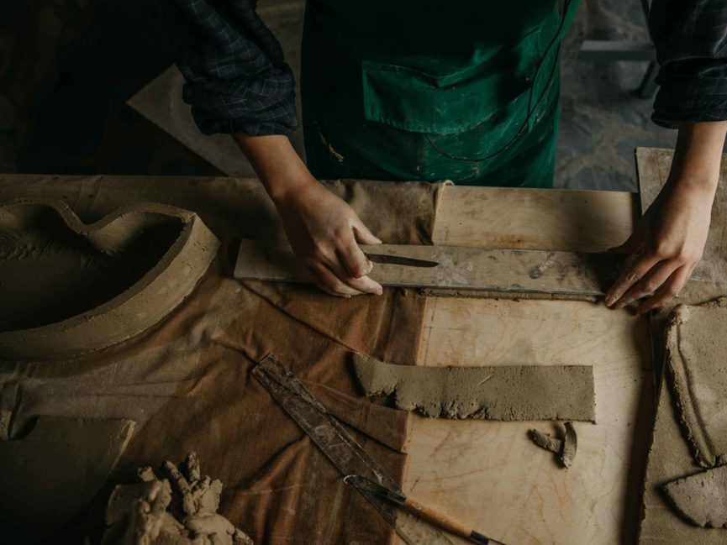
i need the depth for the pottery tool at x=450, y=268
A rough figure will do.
32 inches
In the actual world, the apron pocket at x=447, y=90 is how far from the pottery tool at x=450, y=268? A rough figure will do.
8 inches
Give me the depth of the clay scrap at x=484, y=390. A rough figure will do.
30 inches
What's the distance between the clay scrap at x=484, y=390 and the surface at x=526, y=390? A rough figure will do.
2 inches
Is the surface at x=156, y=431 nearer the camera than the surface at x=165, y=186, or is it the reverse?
The surface at x=156, y=431
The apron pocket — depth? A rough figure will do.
32 inches
